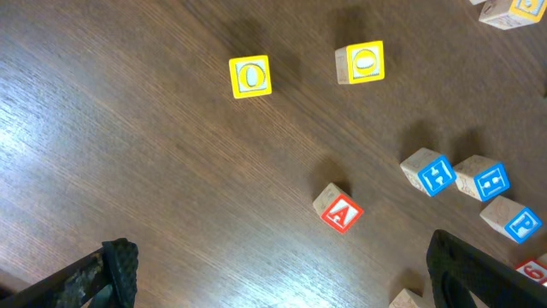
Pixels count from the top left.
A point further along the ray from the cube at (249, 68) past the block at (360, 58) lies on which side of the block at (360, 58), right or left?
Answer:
Right
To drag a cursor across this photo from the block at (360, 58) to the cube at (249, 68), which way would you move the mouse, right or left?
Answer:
Left
